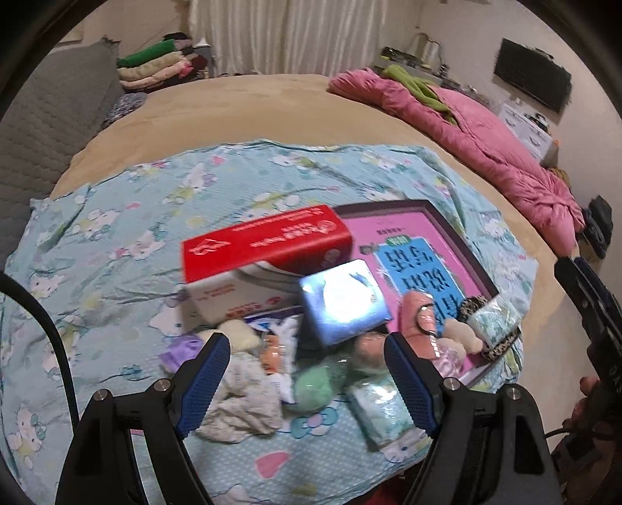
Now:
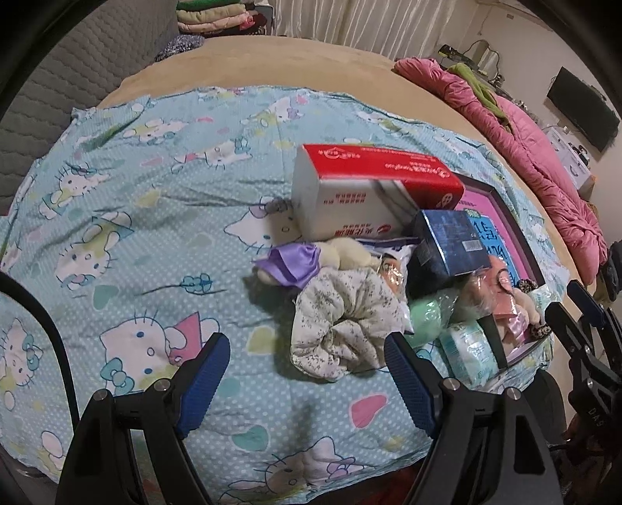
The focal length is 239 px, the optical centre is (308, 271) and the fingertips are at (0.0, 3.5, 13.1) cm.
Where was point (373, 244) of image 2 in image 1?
[269, 315]
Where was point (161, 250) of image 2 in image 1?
[108, 345]
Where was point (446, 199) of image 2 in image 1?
[331, 255]
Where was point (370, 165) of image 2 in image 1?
[235, 251]
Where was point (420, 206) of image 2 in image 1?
[300, 273]
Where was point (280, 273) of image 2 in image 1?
[174, 365]
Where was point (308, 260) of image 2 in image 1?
[194, 352]
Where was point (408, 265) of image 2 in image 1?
[297, 335]
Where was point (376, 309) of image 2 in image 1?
[247, 390]
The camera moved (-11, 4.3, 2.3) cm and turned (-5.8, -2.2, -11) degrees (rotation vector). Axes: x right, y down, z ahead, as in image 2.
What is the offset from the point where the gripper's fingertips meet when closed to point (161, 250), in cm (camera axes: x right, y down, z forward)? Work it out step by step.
In image 1: (108, 345)
Lens distortion: too large to triangulate
Depth: about 20.6 cm
Right of the camera: about -14.7 cm
Down from the camera: about -2.1 cm
Offset = (right, down, depth) - fingertips = (-14.7, -2.1, 20.6) - (0.0, 3.5, 13.1) = (-14.7, -5.6, 7.5) cm
If I closed now, would that point be between the fingertips? no
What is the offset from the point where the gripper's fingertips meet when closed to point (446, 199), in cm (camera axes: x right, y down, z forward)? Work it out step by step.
In image 1: (331, 255)
Lens distortion: too large to triangulate
Depth: about 21.8 cm
Right of the camera: about 14.8 cm
Down from the camera: about -7.8 cm
Offset = (right, down, depth) - fingertips = (14.8, -7.8, 21.8) - (0.0, 3.5, 13.1) = (14.8, -11.3, 8.7) cm
If I closed now, would that point be between the fingertips? no
